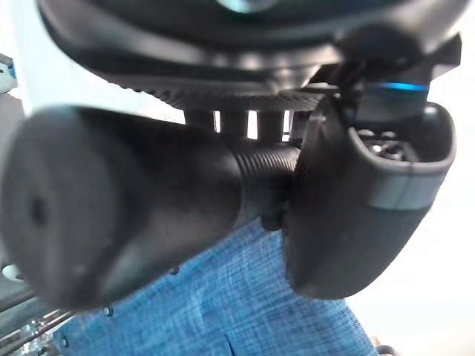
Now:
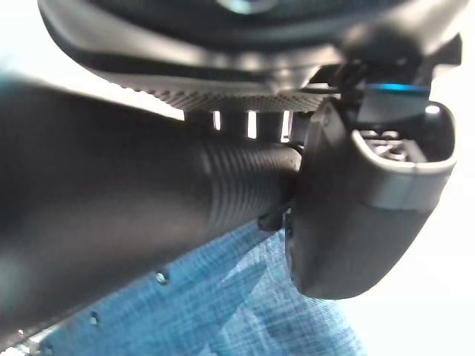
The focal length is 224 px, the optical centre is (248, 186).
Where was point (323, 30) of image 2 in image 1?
on the gripper
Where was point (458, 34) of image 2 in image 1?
on the gripper
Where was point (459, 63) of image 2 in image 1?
on the gripper
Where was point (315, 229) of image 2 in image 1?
on the gripper
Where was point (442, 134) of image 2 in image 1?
on the gripper
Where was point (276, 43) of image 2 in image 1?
on the gripper
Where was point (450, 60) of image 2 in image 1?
on the gripper
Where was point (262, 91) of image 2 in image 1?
on the gripper
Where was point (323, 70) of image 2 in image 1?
on the gripper
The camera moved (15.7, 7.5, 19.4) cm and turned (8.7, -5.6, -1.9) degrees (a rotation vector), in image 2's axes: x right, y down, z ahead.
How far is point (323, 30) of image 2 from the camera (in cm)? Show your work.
Match in image 1: it moves with the camera, so can't triangulate
Depth ≈ 4.2 cm
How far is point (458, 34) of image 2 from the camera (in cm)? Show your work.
Match in image 1: it moves with the camera, so can't triangulate
Depth ≈ 4.6 cm
